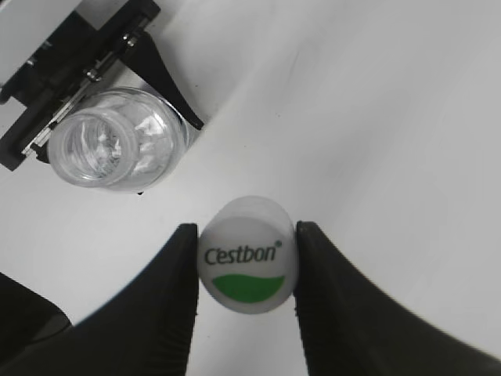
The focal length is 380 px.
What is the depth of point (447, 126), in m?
0.325
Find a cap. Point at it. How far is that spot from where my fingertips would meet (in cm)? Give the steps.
Where the fingertips would meet: pixel (248, 254), depth ≈ 12.1 cm
Cap: pixel (248, 265), depth ≈ 10.4 cm
Ahead = object depth − fingertip depth = 10.4 − 12.1 = -1.7 cm
Right of the fingertips ≈ 0.0 cm
Down from the fingertips ≈ 0.0 cm
Total distance = √(ahead² + right² + down²) = √((-1.7)² + 0.0² + 0.0²) = 1.7 cm
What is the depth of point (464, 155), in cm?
33.1
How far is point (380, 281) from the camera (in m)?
0.351
